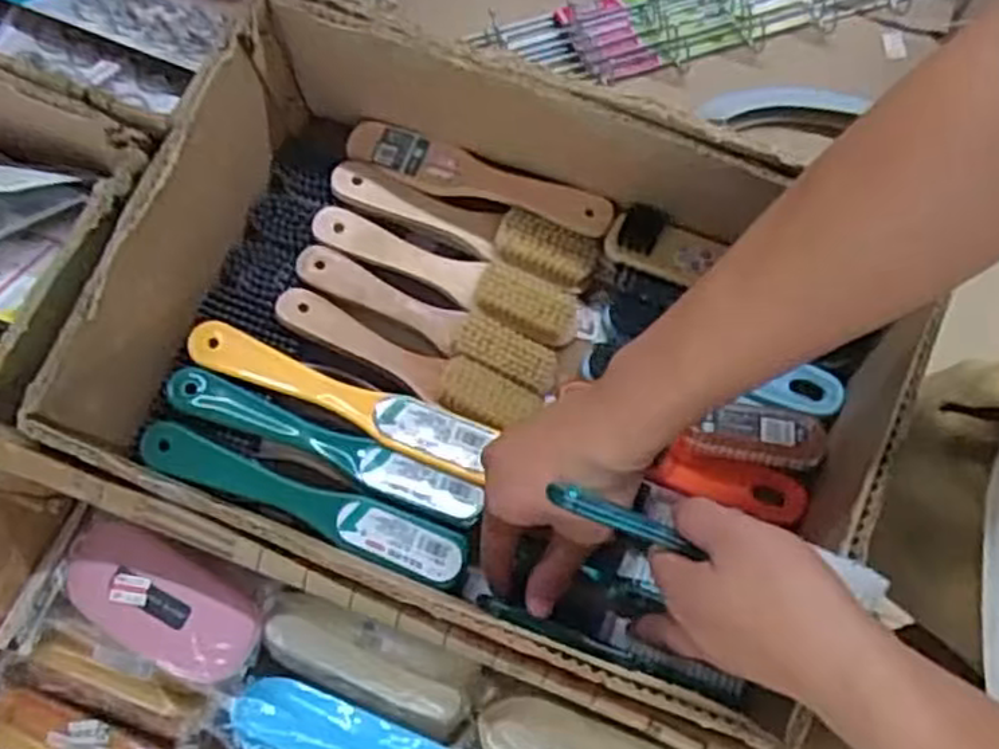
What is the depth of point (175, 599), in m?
0.525
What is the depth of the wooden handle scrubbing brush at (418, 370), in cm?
61.0
